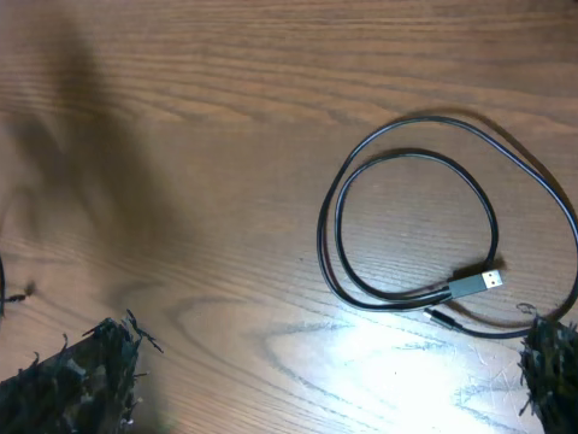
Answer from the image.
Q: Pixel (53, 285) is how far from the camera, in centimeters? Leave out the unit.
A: 53.4
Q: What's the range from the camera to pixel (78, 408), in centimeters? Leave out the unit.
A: 7.9
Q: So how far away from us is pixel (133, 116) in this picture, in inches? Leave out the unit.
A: 18.1
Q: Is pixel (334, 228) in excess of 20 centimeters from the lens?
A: yes
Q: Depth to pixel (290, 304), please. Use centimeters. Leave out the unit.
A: 38.2
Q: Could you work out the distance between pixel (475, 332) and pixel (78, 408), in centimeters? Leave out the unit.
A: 30.4
